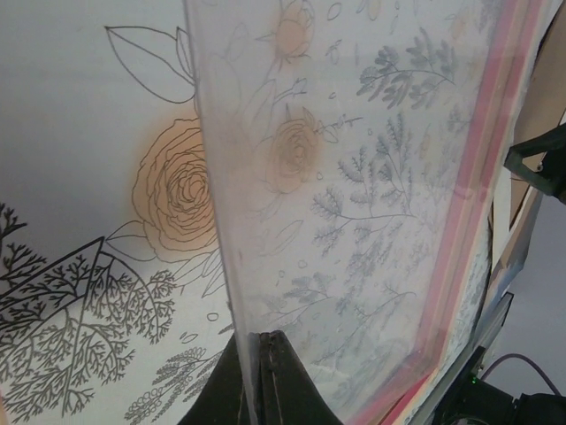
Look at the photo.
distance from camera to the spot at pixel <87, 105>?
about 3.0 in
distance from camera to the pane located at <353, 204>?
about 7.0 in
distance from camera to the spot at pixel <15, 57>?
about 2.5 in
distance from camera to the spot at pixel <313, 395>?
about 2.4 in
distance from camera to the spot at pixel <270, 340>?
about 3.2 in
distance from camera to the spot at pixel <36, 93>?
about 2.7 in
